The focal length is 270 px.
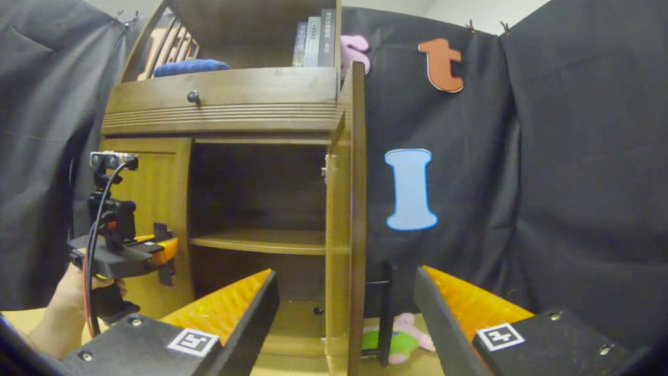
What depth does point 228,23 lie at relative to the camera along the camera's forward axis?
71.4cm

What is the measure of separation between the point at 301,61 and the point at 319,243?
18.91 inches

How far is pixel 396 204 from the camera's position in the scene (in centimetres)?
82.9

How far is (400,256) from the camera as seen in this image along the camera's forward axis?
2.698 ft

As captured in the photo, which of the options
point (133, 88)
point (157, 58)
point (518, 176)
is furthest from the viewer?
point (518, 176)

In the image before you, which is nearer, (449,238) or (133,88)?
(133,88)

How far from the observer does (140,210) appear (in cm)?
43.6

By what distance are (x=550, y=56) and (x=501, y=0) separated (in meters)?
0.648

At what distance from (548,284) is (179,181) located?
3.649ft

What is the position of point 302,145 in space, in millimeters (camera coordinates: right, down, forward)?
(-59, -87, 482)

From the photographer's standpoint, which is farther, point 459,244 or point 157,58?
point 459,244

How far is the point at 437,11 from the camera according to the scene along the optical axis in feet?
5.248

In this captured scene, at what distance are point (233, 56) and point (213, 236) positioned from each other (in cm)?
75.0

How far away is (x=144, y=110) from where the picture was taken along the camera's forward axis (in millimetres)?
435

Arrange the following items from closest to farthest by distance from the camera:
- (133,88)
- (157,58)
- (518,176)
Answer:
(133,88) < (157,58) < (518,176)

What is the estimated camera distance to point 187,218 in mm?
445

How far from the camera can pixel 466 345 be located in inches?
2.83

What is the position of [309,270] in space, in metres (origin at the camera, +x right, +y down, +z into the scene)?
(-0.077, 0.293, 0.790)

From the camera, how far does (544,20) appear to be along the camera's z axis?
1.998 feet

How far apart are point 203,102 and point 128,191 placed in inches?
10.52

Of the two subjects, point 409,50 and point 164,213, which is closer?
point 164,213

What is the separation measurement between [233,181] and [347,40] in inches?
27.82

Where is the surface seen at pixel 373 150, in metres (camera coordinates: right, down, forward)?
(0.128, -0.135, 0.842)
